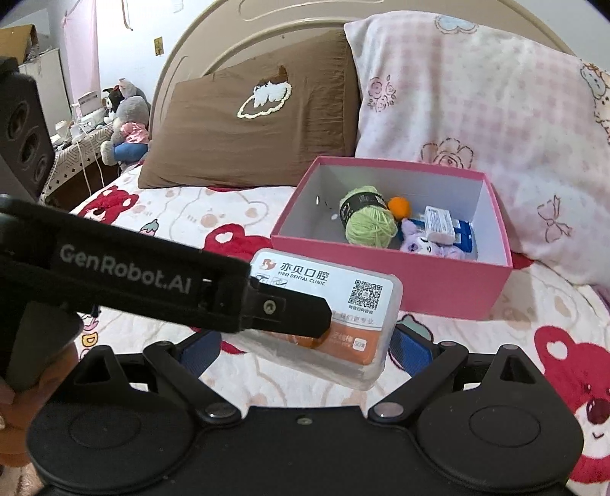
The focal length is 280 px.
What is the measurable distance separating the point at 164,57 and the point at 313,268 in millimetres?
1263

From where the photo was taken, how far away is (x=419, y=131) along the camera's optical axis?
0.414 metres

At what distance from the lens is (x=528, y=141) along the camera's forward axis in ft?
1.002

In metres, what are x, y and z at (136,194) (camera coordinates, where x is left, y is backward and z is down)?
(0.490, -0.709, -0.201)

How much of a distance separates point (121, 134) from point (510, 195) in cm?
141.4

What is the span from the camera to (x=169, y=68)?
0.768m

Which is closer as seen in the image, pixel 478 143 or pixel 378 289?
pixel 378 289

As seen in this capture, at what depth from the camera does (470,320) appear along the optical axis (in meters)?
0.322

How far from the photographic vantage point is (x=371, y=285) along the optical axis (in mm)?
123

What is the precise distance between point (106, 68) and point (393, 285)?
6.493 feet

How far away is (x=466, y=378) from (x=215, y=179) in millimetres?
655

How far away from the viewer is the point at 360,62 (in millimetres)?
445

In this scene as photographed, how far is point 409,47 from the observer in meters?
0.348

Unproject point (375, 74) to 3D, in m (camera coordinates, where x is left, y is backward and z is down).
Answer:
(-0.129, -0.415, -0.339)

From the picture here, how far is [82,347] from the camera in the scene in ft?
1.134

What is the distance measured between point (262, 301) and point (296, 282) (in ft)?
0.119

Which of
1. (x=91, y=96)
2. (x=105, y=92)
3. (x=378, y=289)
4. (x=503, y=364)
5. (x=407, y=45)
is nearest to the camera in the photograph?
(x=503, y=364)

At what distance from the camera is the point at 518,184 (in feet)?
1.119

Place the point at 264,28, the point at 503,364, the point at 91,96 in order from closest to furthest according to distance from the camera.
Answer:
the point at 503,364 → the point at 264,28 → the point at 91,96

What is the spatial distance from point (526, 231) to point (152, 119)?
4.472 ft

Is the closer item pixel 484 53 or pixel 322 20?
pixel 484 53

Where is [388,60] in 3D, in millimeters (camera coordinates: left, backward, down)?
(-147, -383, -351)

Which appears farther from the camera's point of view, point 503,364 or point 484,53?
point 484,53
